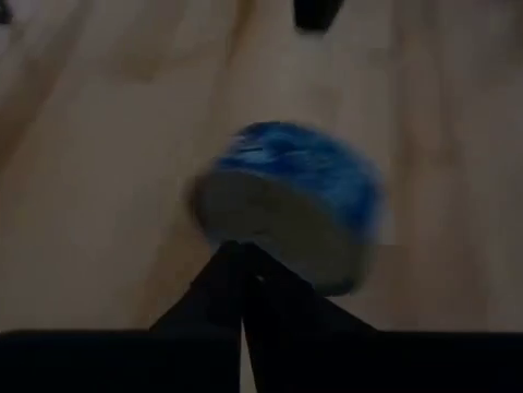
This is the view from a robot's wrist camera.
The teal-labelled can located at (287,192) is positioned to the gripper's right.
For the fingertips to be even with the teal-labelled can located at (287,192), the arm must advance 2 cm.
